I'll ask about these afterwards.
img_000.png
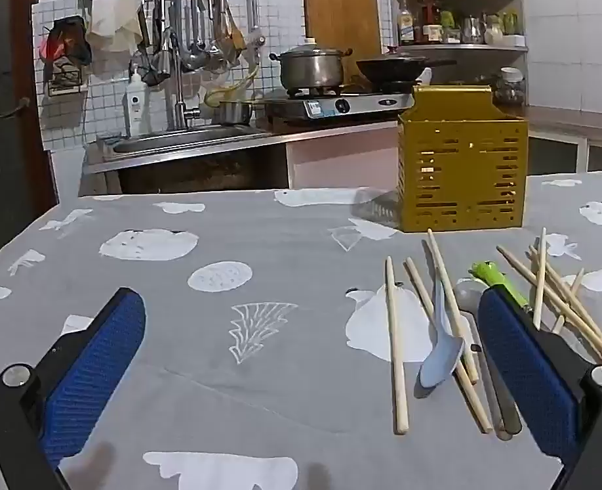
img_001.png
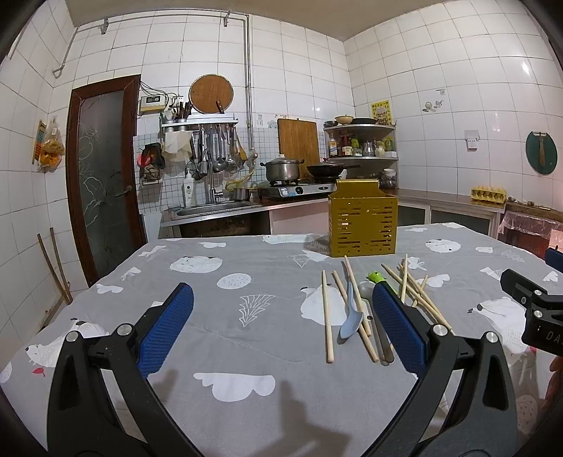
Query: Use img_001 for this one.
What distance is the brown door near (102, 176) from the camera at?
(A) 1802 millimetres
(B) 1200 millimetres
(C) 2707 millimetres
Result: (B)
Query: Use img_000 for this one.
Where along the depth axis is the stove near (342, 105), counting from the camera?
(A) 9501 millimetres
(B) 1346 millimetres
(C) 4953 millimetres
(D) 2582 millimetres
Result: (B)
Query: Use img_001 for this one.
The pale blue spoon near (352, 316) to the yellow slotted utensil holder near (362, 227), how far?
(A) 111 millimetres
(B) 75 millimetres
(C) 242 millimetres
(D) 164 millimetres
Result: (C)
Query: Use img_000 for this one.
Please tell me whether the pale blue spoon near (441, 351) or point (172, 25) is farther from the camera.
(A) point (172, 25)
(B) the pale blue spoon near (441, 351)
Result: (A)
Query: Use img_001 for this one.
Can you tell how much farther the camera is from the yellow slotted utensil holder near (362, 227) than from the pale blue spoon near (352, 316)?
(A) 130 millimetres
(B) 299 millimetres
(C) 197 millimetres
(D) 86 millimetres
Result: (C)
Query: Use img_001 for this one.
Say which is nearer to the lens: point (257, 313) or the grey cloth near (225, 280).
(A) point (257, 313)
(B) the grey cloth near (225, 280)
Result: (A)
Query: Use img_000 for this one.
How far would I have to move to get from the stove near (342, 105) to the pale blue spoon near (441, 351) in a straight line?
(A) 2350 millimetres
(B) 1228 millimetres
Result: (B)
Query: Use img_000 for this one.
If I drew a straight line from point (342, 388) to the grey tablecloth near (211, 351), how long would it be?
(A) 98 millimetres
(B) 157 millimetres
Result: (A)
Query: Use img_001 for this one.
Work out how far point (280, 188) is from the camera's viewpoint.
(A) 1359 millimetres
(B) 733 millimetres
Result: (A)
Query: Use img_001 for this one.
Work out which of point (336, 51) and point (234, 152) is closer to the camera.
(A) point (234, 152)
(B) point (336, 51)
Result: (A)
